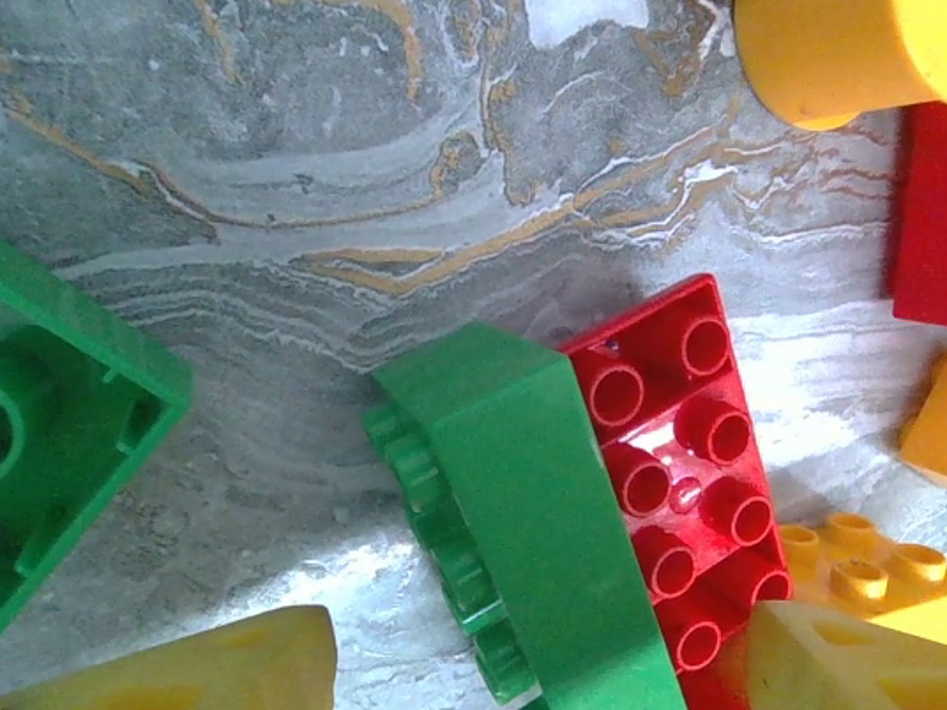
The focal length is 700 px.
**Question:** Poking the green brick at (529, 550) so it drifts away from the red brick at (689, 463): left or right side, as the camera sees it?
**Answer:** right

**Question:** So that the arms' paths don't cross, which object should the left-hand arm in the image handle, the green brick at (529, 550) or the red brick at (689, 463)?
**Answer:** the green brick

